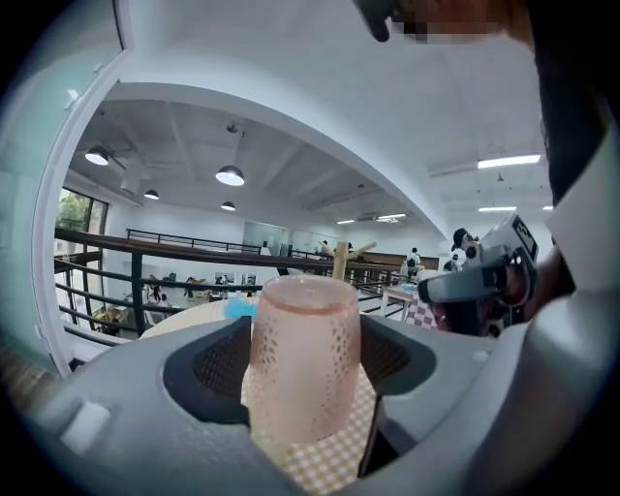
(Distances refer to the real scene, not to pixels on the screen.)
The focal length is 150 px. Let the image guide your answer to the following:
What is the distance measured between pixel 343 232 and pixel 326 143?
19.861 feet

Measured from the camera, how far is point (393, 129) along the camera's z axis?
209.4cm

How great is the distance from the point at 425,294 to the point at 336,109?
2.05 meters

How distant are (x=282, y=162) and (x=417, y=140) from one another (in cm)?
356.2

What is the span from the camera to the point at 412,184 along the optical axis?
231.3 cm

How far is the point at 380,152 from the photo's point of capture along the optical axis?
5.679 feet

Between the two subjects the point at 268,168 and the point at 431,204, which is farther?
the point at 268,168

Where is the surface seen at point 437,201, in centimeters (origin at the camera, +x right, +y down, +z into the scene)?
(395.3, -130.5, 345.2)

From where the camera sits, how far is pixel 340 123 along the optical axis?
1.34 meters

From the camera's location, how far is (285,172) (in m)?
4.63

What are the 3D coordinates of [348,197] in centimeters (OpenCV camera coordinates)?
(163.1, -187.0, 541.7)

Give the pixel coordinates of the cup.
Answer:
[305, 339]

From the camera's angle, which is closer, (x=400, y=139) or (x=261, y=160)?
(x=400, y=139)

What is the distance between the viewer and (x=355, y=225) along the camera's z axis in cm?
697.7

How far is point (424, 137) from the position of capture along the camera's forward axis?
2.11 m

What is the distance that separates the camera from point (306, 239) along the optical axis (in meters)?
7.13

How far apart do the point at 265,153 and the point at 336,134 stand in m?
3.12

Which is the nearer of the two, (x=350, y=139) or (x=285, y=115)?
(x=285, y=115)
